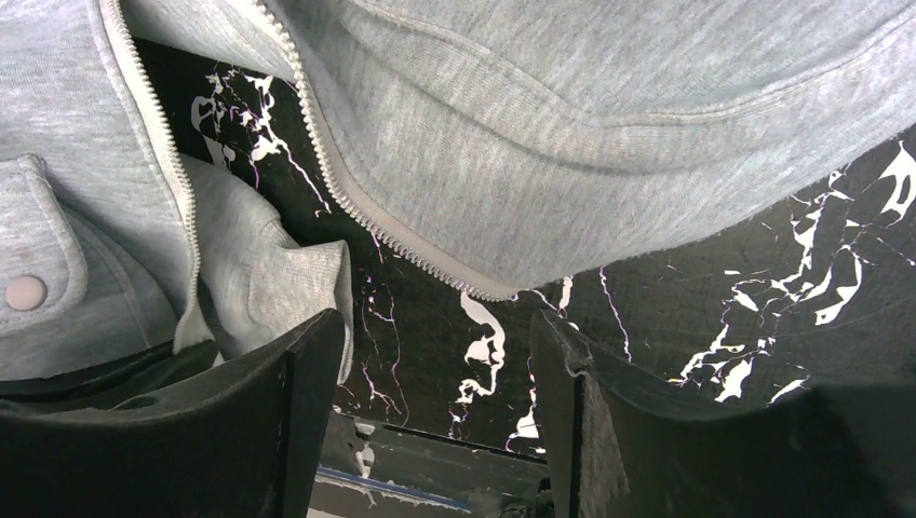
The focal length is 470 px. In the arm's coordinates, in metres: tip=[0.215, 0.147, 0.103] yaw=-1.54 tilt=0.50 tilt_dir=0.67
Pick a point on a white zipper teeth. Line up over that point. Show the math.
White zipper teeth: at (150, 107)
Going straight down, the gripper lands at: (499, 216)
Error right in the image ≈ -0.134 m
Error up in the image ≈ 0.054 m
Image right, in the arm's axes = (cos(yaw), sin(yaw)) = (cos(-1.54), sin(-1.54)) = (0.031, -1.000)
Image up, in the arm's axes = (-sin(yaw), cos(yaw)) = (1.000, 0.031)
Move = error right * image right + error up * image up = -0.134 * (0.031, -1.000) + 0.054 * (1.000, 0.031) = (0.050, 0.136) m
Goal = tip + move = (0.215, 0.147) + (0.050, 0.136) = (0.265, 0.283) m
Length of the move = sqrt(0.050^2 + 0.136^2) = 0.145 m
Lined up before moving (within 0.02 m)? 0.145 >= 0.02, so no
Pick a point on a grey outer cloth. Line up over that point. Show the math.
Grey outer cloth: at (96, 226)
Going straight down, the gripper lands at: (499, 216)
Error right in the image ≈ -0.172 m
Error up in the image ≈ 0.002 m
Image right, in the arm's axes = (cos(yaw), sin(yaw)) = (cos(-1.54), sin(-1.54)) = (0.031, -1.000)
Image up, in the arm's axes = (-sin(yaw), cos(yaw)) = (1.000, 0.031)
Move = error right * image right + error up * image up = -0.172 * (0.031, -1.000) + 0.002 * (1.000, 0.031) = (-0.003, 0.172) m
Goal = tip + move = (0.215, 0.147) + (-0.003, 0.172) = (0.212, 0.319) m
Length of the move = sqrt((-0.003)^2 + 0.172^2) = 0.172 m
Lined up before moving (within 0.02 m)? 0.172 >= 0.02, so no
